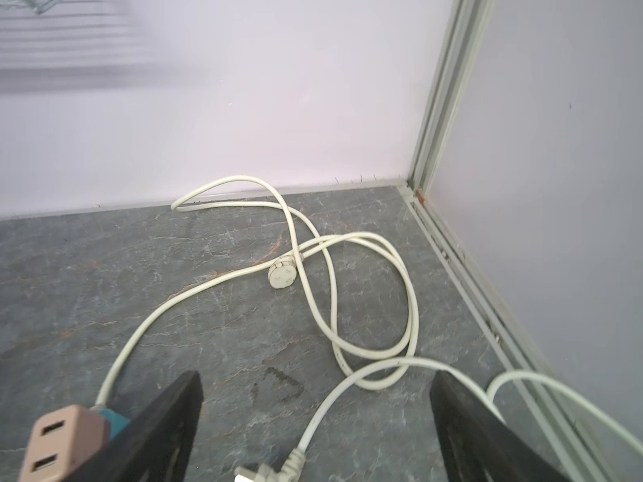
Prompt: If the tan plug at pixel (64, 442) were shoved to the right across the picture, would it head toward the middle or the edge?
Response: the middle

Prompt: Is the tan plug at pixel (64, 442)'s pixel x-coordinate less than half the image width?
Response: yes

